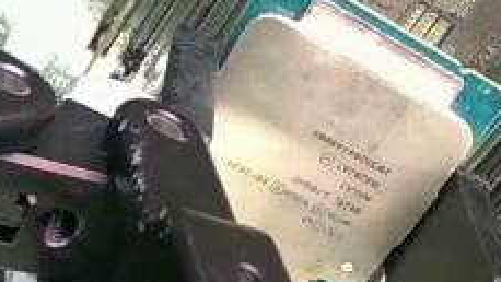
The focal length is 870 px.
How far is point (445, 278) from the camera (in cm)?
13.6
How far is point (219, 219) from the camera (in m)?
0.09
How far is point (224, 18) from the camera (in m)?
0.26
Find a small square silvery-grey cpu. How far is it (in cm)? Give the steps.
Pixel: (357, 138)
Edge pixels: (219, 82), (428, 205)
Size in pixels = √((428 - 219)² + (205 - 82)²) = 243 px
Physical size ≈ 4.1 cm
Depth = focal length × physical size / size in pixels = 870 × 4.1 / 243 = 14.7 cm
